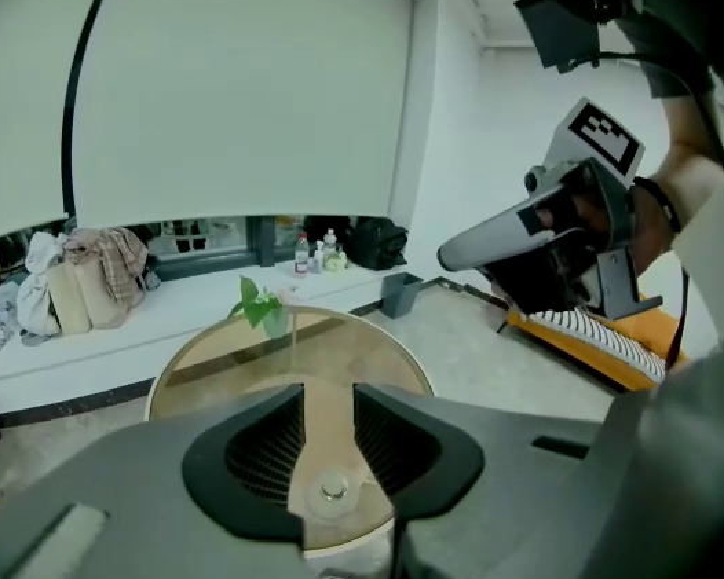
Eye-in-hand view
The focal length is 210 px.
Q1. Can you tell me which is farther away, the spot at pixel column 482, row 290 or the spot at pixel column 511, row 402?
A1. The spot at pixel column 482, row 290.

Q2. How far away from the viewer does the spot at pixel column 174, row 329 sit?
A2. About 58.5 centimetres.

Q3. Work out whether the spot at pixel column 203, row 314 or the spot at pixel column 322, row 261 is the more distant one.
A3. The spot at pixel column 322, row 261.

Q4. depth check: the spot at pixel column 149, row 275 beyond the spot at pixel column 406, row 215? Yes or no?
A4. No.

